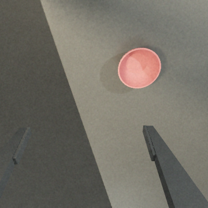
[request] Tell me the distance from the viewpoint to the bowl at (139, 67). Roughly is fine.
[reply] About 441 mm.
[request] What distance separates the point at (20, 82) from the camera? Roughly is fine.
[reply] About 1493 mm.
[request] Tell which is farther away: the point at (114, 137) or the point at (17, 201).
[reply] The point at (17, 201).
[request] Who's closer to the camera, the point at (23, 58) or the point at (197, 136)?
[reply] The point at (197, 136).
[request] depth of the point at (113, 117)
Roughly is fine.
[reply] About 526 mm.
[request] How much distance separates the camera from the point at (160, 128)? Roughly is fine.
[reply] About 555 mm.
